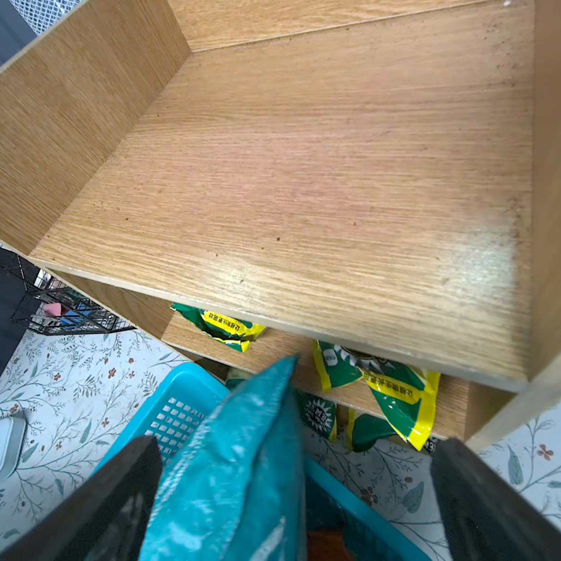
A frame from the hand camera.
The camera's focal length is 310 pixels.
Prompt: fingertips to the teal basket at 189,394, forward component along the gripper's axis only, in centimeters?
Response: roughly 23.6 cm

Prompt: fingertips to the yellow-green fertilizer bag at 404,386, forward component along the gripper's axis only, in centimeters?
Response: roughly 10.3 cm

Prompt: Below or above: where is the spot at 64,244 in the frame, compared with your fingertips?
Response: above

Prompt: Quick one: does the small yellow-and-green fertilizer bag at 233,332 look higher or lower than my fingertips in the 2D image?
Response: higher

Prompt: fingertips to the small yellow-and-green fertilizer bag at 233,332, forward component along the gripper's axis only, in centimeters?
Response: roughly 17.1 cm

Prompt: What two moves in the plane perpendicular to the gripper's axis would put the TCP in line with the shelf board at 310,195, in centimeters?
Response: right 0.4 cm / up 4.7 cm

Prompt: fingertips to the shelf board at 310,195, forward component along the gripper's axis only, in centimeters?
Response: roughly 11.1 cm

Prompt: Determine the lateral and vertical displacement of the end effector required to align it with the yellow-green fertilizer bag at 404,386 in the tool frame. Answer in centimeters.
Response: right 7.2 cm / down 7.6 cm

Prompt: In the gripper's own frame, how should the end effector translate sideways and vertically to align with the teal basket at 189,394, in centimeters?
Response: left 14.6 cm / down 22.1 cm

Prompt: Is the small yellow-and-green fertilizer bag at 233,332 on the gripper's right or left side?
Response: left

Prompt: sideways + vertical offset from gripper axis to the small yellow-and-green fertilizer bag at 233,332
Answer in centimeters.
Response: left 6.3 cm / down 8.2 cm

